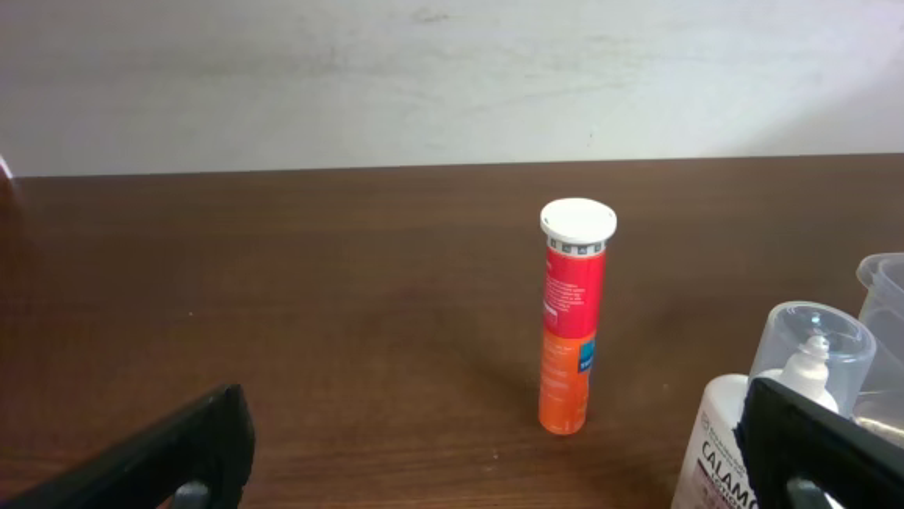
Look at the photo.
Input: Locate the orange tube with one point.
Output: (x=570, y=322)
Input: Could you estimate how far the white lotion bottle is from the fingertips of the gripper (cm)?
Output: approx. 14.2 centimetres
